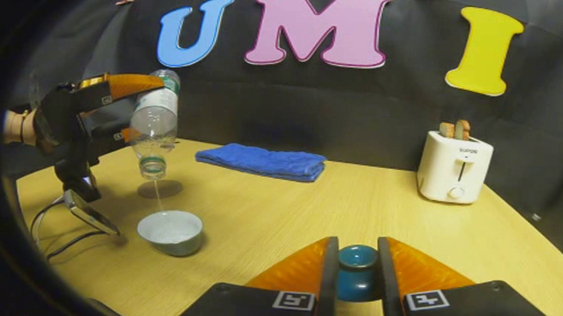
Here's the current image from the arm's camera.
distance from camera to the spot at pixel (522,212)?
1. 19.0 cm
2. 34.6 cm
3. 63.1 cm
2
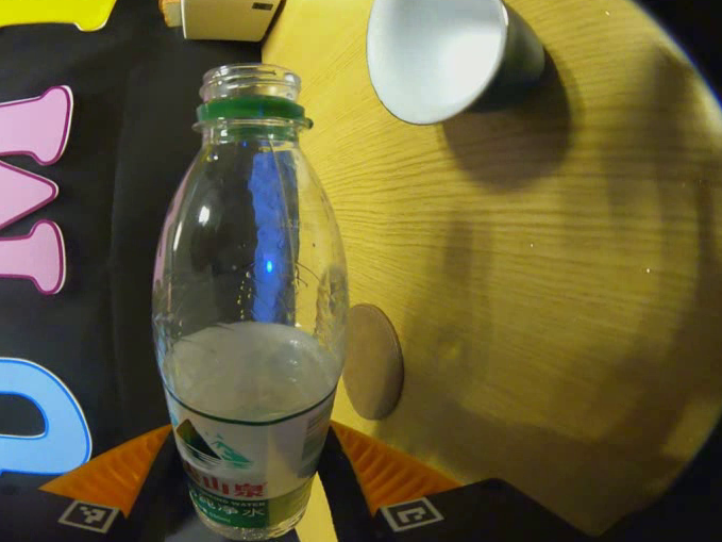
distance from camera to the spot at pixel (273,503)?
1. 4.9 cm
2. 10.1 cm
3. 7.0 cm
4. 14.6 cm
2
